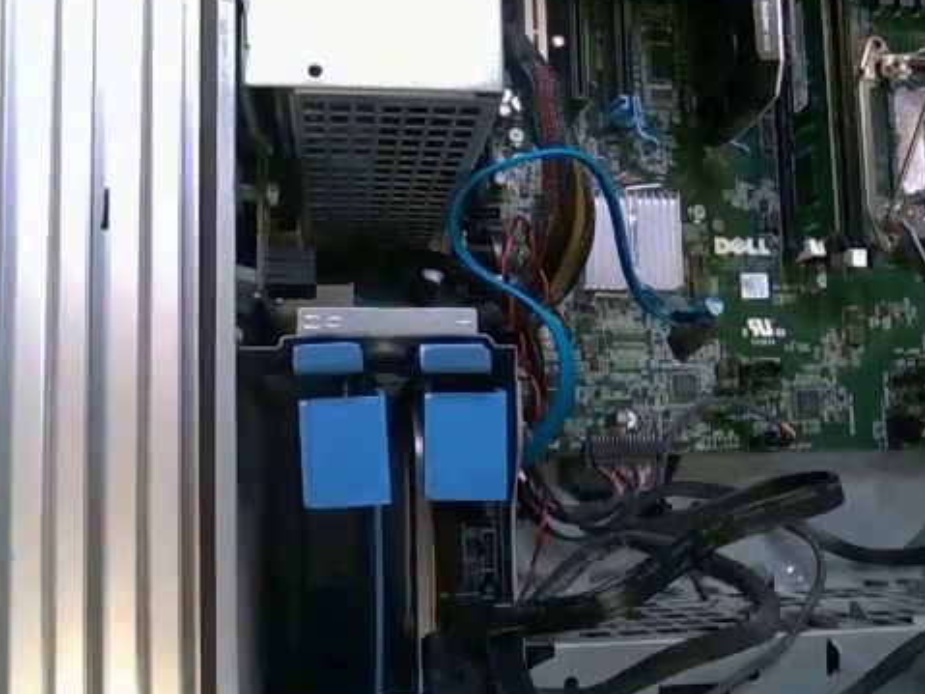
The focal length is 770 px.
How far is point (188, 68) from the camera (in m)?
0.344
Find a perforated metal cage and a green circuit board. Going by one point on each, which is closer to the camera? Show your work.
Perforated metal cage: pixel (385, 159), depth ≈ 22.0 cm
Green circuit board: pixel (840, 352), depth ≈ 34.3 cm
Comparison: 22.0 < 34.3
Closer: perforated metal cage
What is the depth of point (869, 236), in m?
0.342
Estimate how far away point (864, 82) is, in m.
0.350
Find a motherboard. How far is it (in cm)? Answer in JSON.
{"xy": [858, 242], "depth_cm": 33.0}
